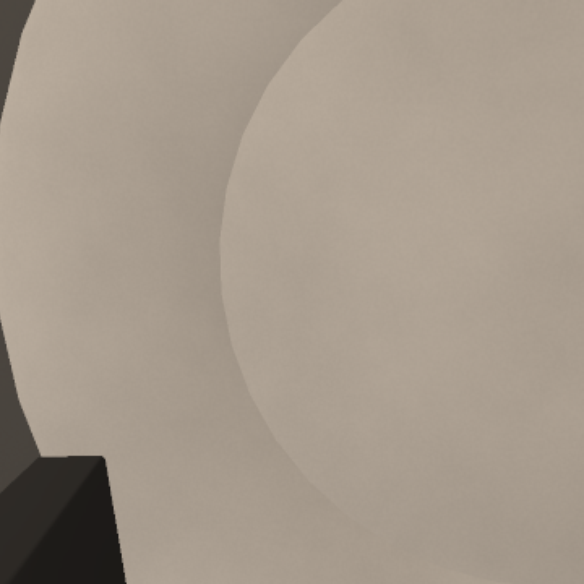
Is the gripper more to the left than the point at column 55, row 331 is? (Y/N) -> N
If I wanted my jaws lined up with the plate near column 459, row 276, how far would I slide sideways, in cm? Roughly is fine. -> Right by 1 centimetre
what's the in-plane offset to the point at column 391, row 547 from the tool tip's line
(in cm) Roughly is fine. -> Left by 1 centimetre; down by 7 centimetres
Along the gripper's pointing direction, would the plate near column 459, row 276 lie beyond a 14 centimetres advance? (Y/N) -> N
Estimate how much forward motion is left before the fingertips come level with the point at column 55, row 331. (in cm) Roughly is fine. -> Roughly 10 centimetres
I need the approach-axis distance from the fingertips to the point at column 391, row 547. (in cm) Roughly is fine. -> Roughly 8 centimetres
